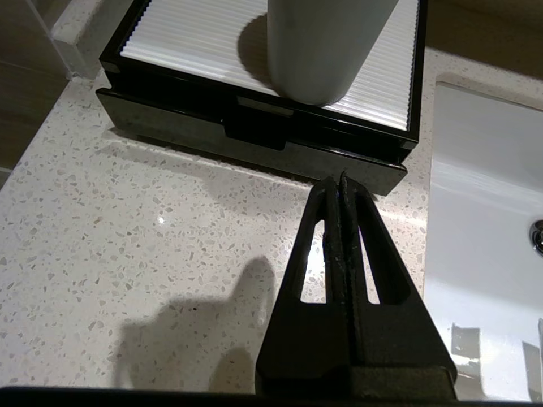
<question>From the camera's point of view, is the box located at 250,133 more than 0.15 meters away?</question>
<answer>Yes</answer>
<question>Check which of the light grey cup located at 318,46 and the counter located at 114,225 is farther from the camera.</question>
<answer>The counter</answer>
